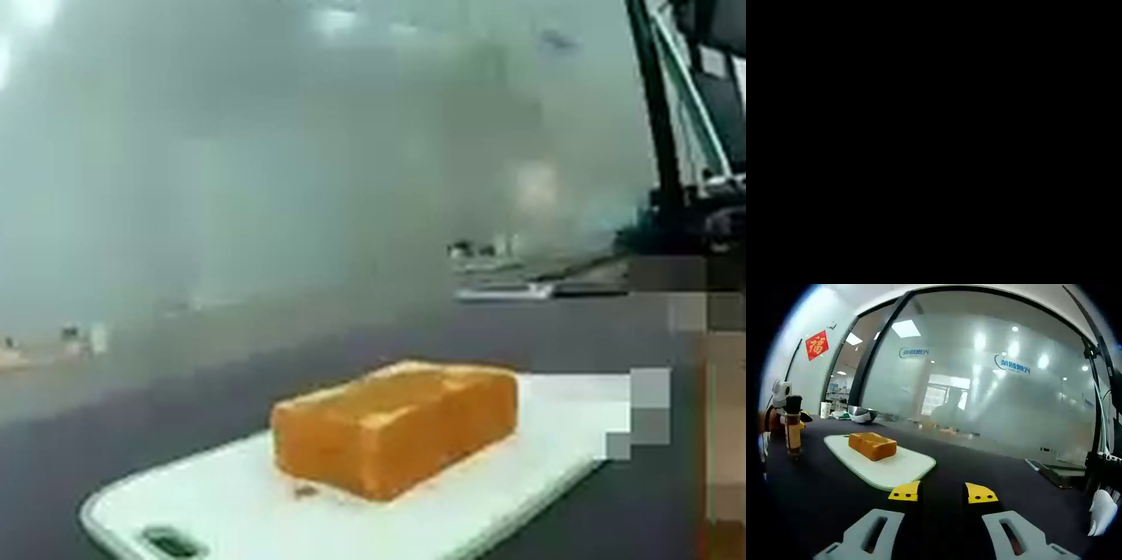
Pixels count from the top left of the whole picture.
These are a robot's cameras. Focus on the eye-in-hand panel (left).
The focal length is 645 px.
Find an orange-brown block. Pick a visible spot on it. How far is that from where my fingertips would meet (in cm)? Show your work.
Where the fingertips would meet: at (354, 555), depth ≈ 12.4 cm
Orange-brown block: at (394, 430), depth ≈ 27.2 cm
Forward = object depth - fingertip depth = 27.2 - 12.4 = 14.8 cm
Right of the fingertips ≈ 1.4 cm
Down from the fingertips ≈ 0.2 cm
Total distance = √(forward² + right² + down²) = √(14.8² + 1.4² + 0.2²) = 14.9 cm
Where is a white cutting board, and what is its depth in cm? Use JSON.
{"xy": [382, 534], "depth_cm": 23.6}
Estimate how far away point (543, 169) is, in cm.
137.4
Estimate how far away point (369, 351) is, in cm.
66.2
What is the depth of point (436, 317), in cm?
84.9
